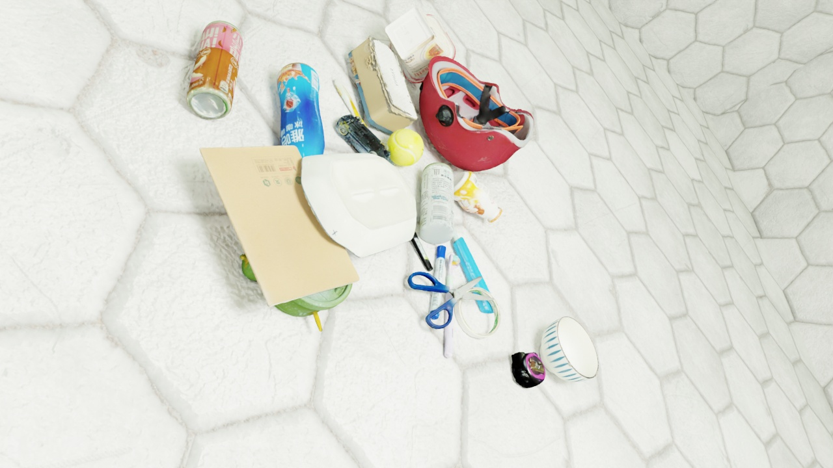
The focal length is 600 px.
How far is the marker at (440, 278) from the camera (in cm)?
96.9
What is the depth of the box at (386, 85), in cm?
108.0
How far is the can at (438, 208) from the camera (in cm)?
103.5
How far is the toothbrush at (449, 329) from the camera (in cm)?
96.0
